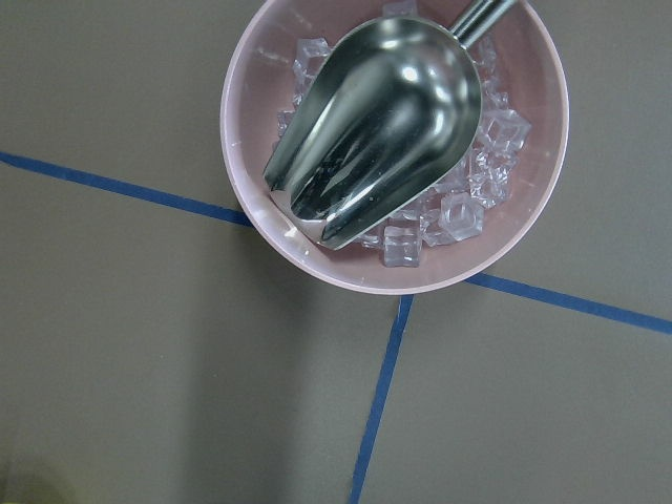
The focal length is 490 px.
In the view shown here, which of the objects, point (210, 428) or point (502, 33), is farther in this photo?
point (210, 428)

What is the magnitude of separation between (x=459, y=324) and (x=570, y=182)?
13.7 cm

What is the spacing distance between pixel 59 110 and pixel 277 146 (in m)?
0.207

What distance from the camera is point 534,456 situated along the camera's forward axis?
0.381m

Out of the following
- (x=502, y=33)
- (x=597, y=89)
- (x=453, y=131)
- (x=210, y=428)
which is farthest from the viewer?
(x=210, y=428)

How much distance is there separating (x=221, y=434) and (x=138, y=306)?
124mm

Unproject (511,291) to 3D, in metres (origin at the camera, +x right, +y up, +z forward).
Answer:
(0.135, -0.032, 0.375)

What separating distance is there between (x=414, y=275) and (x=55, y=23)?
0.343m

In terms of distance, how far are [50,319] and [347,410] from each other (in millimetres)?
252

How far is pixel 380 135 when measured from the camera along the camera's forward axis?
0.932ft

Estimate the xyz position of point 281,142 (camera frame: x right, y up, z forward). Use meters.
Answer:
(-0.034, 0.067, 0.300)

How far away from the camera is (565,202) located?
14.52 inches

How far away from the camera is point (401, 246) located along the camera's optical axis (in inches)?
12.82

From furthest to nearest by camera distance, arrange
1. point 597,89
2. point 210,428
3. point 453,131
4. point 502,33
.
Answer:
1. point 210,428
2. point 597,89
3. point 502,33
4. point 453,131

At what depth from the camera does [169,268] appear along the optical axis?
0.388 metres

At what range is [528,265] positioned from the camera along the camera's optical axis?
0.373m

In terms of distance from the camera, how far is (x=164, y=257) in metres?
0.388

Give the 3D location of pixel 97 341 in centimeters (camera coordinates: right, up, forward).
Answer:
(-19.5, -7.4, 39.5)

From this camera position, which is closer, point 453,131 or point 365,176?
point 453,131

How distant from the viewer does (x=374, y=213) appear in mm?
298

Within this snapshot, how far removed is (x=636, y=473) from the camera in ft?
1.238

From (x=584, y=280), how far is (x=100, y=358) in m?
0.388
